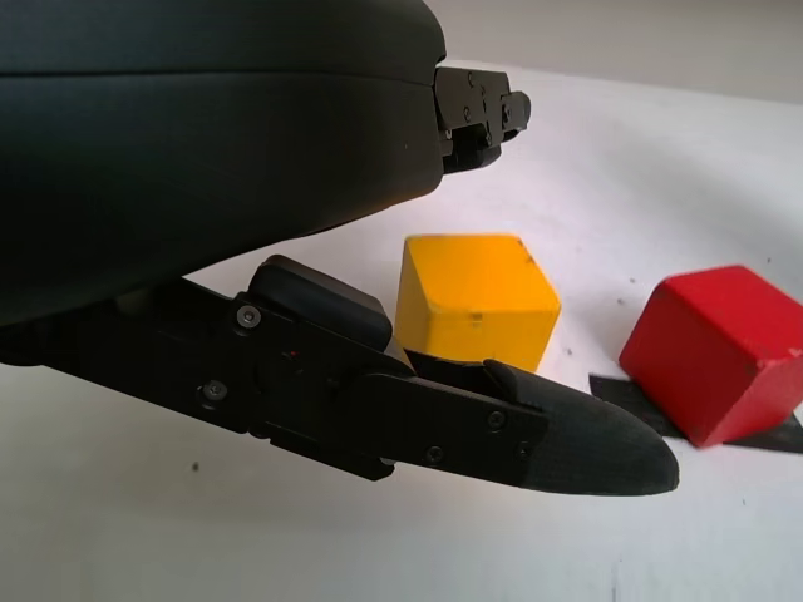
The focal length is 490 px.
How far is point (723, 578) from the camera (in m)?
0.15
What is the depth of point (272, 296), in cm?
7.9
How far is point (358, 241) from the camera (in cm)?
27.2
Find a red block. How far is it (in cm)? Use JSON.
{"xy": [712, 351], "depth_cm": 17.0}
